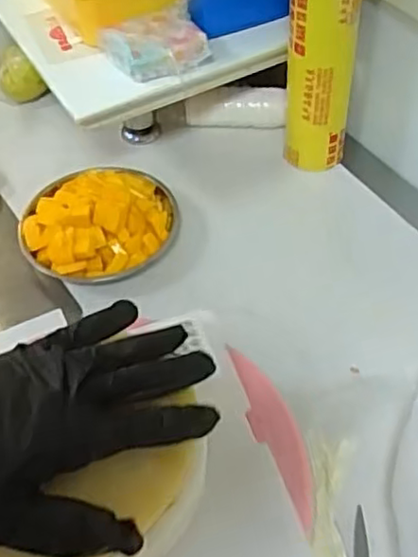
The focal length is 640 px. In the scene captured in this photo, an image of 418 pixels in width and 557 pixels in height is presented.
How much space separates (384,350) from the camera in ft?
2.278

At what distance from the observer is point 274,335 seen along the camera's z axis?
725 mm

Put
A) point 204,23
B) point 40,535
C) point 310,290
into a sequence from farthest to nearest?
point 204,23, point 310,290, point 40,535

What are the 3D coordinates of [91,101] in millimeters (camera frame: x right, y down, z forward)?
(-137, -206, 738)

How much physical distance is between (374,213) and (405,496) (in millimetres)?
367

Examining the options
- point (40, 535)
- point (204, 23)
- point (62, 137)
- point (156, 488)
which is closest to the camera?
point (40, 535)

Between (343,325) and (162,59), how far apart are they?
376 millimetres

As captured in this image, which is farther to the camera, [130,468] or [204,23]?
[204,23]

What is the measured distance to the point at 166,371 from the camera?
411 millimetres

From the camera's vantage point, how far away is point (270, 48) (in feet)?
2.648

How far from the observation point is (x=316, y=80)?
0.755m

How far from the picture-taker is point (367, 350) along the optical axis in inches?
27.53

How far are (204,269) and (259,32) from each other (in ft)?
1.087

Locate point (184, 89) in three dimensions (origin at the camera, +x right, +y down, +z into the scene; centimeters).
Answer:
(-3.1, -23.8, 78.9)

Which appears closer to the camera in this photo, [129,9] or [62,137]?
[129,9]

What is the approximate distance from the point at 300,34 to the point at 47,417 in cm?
54.6

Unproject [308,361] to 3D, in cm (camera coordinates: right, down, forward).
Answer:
(11.0, 9.0, 70.6)

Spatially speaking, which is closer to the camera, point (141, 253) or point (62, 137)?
point (141, 253)

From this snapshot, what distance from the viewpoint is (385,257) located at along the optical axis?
0.758m

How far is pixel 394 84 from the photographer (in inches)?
33.92

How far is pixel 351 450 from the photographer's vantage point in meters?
0.572

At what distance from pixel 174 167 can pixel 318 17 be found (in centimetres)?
35.2

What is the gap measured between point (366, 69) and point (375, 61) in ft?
0.078
